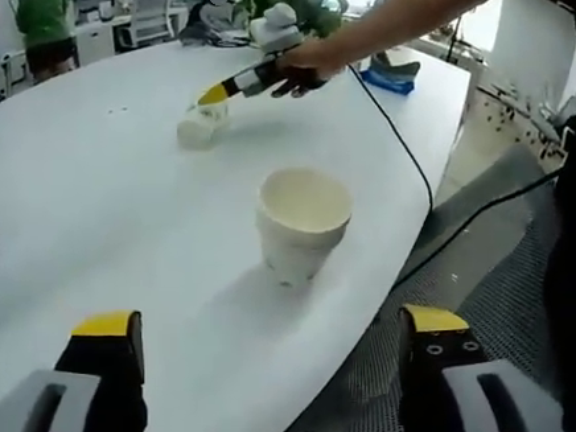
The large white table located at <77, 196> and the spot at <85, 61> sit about 2670 millimetres from each other.
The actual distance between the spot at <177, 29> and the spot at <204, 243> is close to 3262 millimetres.
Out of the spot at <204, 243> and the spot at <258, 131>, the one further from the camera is the spot at <258, 131>.
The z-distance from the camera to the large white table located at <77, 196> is 316 millimetres.
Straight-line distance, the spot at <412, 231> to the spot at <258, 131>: 310 millimetres.
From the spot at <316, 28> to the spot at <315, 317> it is 817 millimetres.
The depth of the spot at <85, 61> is 1855 millimetres.
